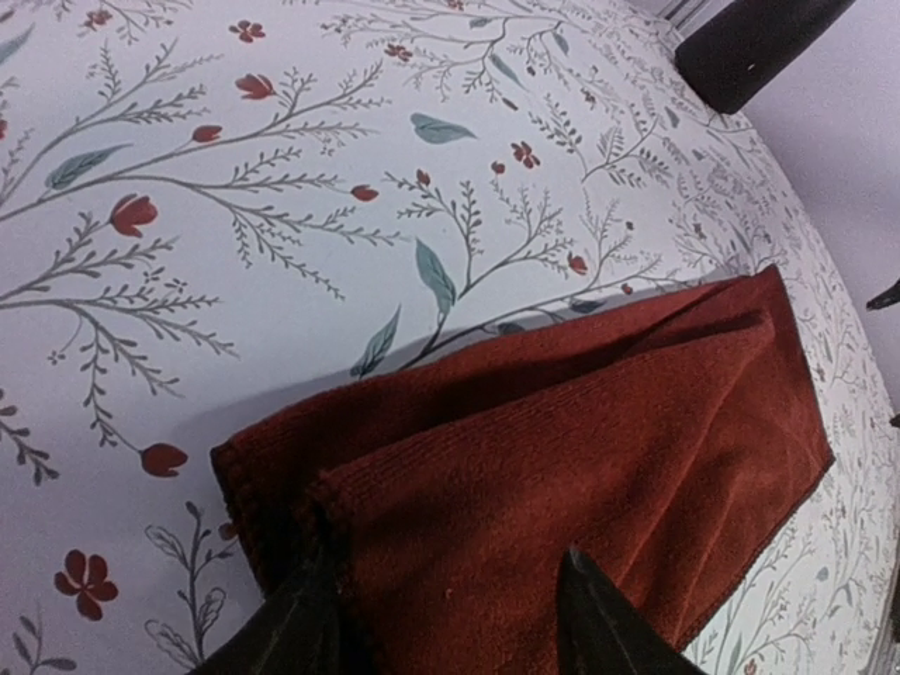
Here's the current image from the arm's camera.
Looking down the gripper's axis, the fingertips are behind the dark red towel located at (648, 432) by 0.069 m.
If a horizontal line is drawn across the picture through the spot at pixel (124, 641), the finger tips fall above it.
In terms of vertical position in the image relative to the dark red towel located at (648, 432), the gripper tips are further down.
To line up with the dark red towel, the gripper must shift right.
